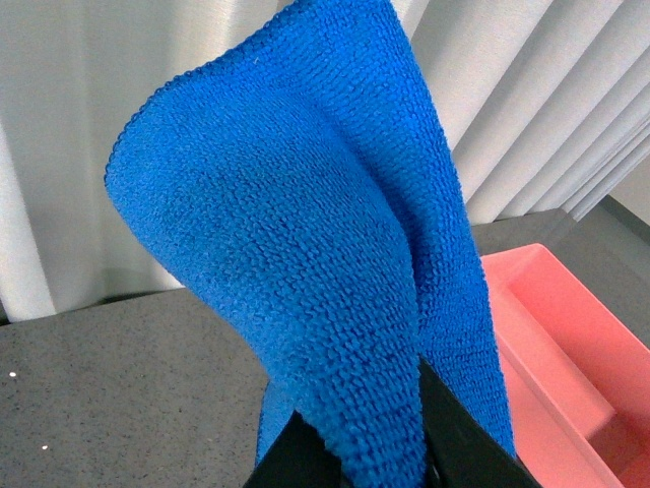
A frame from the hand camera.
Of the spot at pixel (442,238) and the spot at pixel (109,402), which sits deeper in the scene? -> The spot at pixel (109,402).
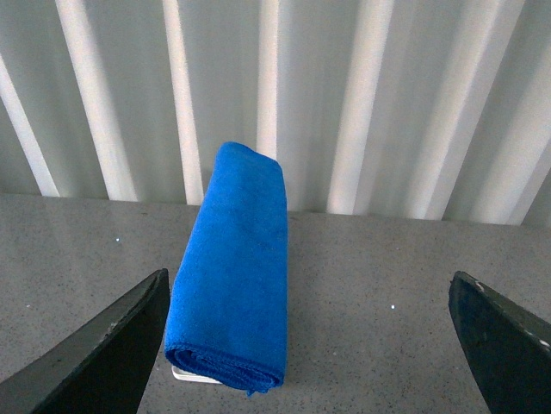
Of the spot at pixel (100,368) and the spot at pixel (150,245), which sits deeper in the scene? -> The spot at pixel (150,245).
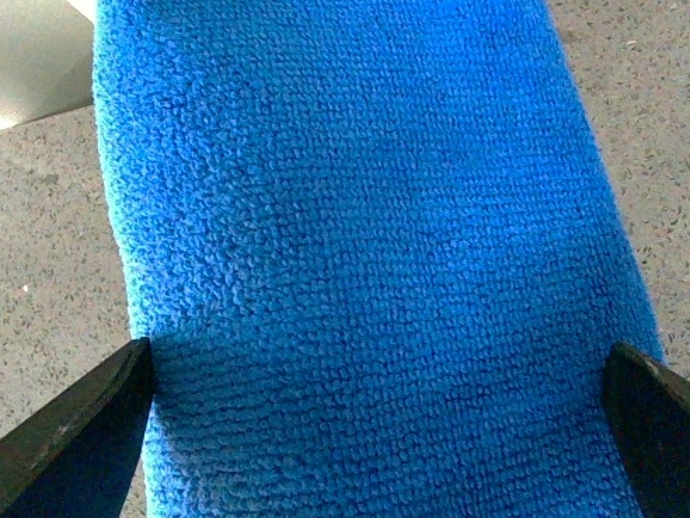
Of the spot at pixel (111,299) and the spot at pixel (553,438), which sits deeper in the scene? -> The spot at pixel (111,299).
